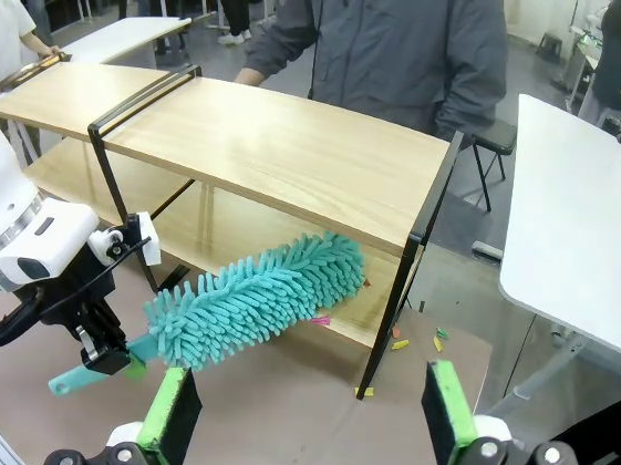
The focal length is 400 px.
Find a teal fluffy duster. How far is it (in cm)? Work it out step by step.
Location: (244, 305)
Endpoints: (241, 259), (273, 334)
Size in the image = √((273 - 241)² + (334 - 259)²) = 82 px
Actual size ≈ 9.7 cm
Depth = focal length · actual size / size in the image = 400 · 9.7 / 82 = 47.3 cm
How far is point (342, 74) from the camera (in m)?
0.789
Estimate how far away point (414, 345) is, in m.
0.660
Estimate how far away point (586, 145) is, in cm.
117.4
